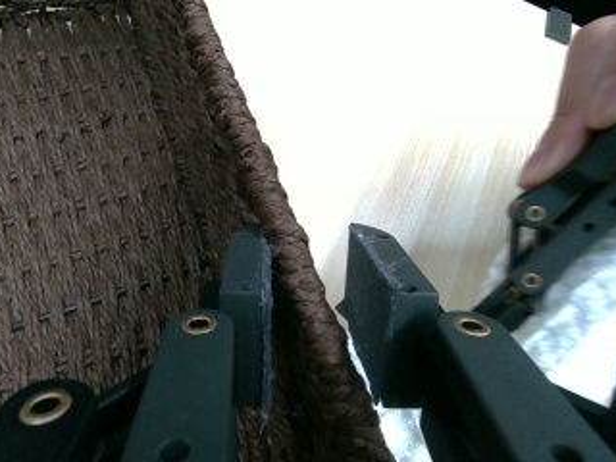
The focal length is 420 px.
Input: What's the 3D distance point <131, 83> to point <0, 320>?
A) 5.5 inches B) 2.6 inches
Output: A
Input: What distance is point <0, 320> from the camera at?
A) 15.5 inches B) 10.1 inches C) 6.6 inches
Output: C
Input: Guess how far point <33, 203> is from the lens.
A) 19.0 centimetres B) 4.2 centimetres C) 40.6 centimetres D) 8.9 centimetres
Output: A
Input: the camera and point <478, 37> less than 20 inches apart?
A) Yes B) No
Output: A
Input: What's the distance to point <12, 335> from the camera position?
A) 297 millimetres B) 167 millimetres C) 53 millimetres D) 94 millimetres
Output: B
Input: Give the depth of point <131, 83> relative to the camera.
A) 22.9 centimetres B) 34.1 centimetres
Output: A
